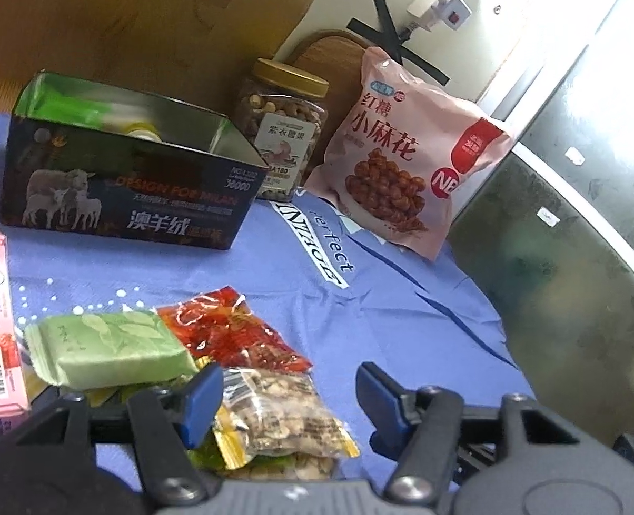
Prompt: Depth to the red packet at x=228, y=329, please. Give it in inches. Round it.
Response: The depth is 10 inches.

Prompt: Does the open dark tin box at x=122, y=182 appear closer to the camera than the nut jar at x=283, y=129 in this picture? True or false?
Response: true

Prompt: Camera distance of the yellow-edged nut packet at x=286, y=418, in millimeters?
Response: That's 185 millimeters.

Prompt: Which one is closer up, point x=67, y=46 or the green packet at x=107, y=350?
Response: It's the green packet at x=107, y=350.

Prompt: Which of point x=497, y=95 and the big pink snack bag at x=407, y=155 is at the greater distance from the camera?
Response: Farther: point x=497, y=95

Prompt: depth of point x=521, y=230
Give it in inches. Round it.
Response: Its depth is about 23 inches.

